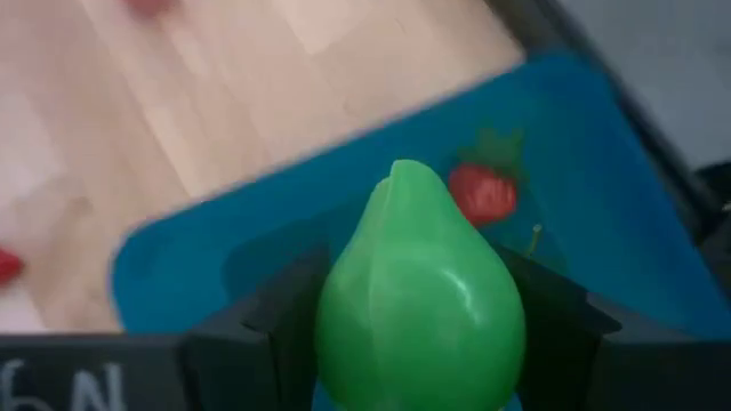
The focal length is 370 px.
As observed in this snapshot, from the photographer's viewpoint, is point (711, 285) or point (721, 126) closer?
point (711, 285)

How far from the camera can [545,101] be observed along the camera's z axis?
147 millimetres

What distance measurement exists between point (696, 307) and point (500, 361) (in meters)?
0.109

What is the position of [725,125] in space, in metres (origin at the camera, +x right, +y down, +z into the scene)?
(0.218, -0.047, 0.221)

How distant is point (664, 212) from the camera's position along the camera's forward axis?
0.129 metres

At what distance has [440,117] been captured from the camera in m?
0.146

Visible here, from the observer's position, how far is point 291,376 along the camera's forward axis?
0.232 ft

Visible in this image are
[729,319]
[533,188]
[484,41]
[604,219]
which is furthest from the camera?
[484,41]

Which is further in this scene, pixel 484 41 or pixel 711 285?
pixel 484 41

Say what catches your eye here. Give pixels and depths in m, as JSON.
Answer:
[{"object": "green pear-shaped toy", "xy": [417, 298], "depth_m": 0.070}, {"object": "red strawberry", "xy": [482, 193], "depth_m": 0.165}]

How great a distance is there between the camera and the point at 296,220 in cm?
19.2

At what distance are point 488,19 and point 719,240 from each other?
0.516 ft

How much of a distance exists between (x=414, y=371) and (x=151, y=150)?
189mm

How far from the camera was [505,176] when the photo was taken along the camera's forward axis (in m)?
0.167

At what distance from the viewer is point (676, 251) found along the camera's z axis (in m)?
0.130

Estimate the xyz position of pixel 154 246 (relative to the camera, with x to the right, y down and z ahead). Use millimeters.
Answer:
(-78, 16, 137)

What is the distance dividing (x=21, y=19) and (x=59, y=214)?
113mm

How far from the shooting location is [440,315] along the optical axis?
0.223 ft
